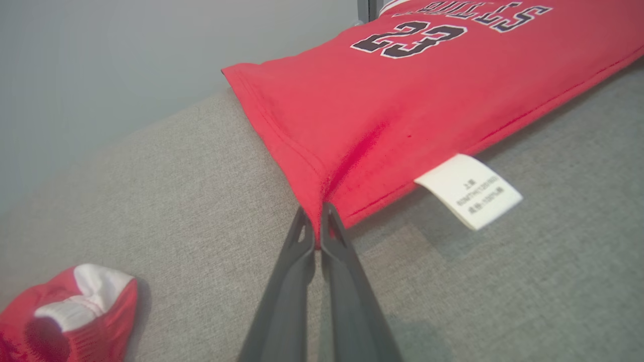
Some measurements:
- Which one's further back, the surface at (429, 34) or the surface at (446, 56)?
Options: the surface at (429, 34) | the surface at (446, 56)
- the surface at (429, 34)
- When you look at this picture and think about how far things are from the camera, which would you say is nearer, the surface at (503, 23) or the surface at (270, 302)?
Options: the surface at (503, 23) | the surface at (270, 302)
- the surface at (270, 302)
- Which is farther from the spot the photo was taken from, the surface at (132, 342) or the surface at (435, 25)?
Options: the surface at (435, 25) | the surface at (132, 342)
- the surface at (435, 25)
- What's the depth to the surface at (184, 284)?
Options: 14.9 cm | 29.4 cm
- 14.9 cm
